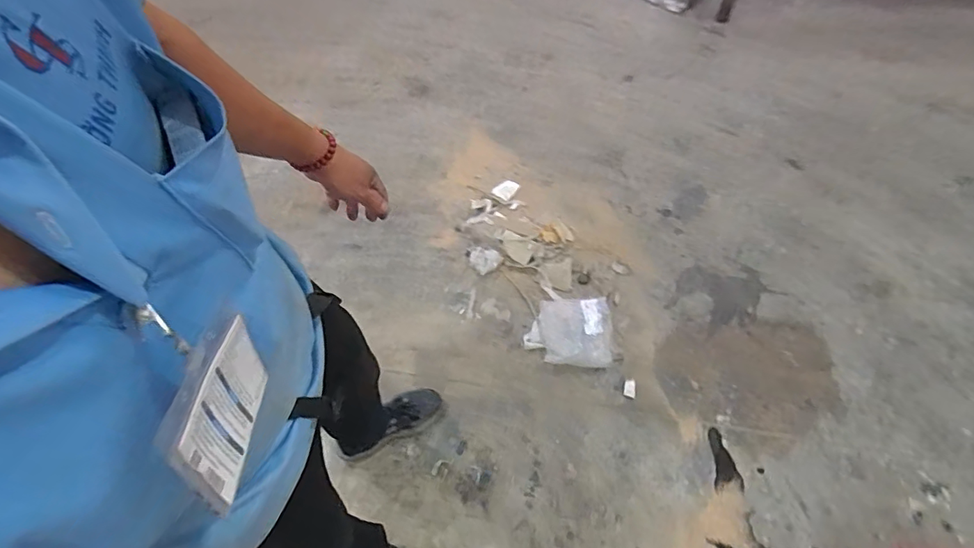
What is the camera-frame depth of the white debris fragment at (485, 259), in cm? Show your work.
Edges: (467, 260), (504, 260)
Physical size across the line of sight ≈ 11.3 cm
Size in pixels = 504 - 467 = 37 px
Focal length ≈ 490 px
Depth = focal length * physical size / size in pixels = 490 * 11.3 / 37 = 149.6 cm
